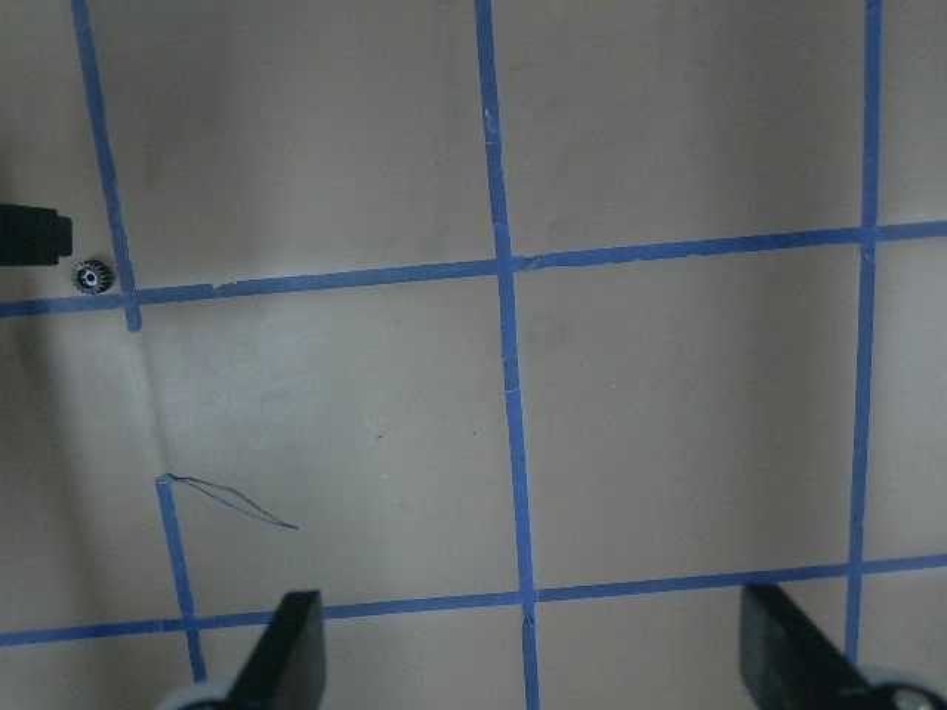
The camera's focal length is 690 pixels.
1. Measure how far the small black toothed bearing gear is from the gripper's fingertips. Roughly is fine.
40 centimetres
